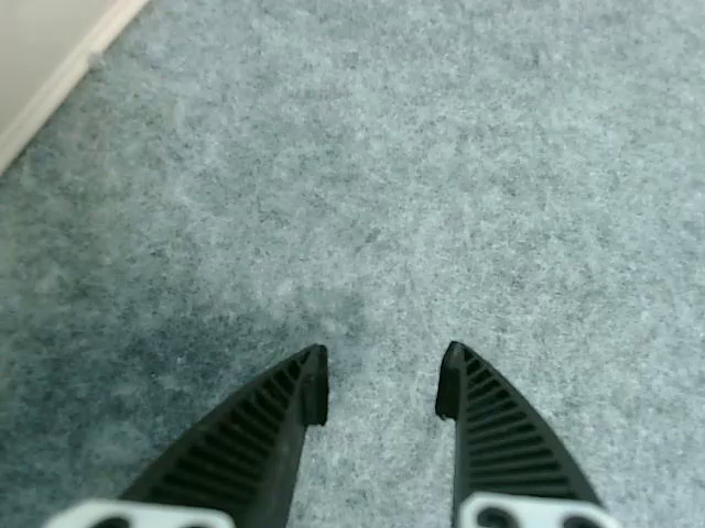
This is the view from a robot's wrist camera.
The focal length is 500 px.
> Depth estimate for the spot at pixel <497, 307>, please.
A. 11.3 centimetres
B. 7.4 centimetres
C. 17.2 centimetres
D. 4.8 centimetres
C.
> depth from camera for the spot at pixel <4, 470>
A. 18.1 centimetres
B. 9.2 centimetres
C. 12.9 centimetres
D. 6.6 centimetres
C.
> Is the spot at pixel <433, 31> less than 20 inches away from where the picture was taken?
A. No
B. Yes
B.
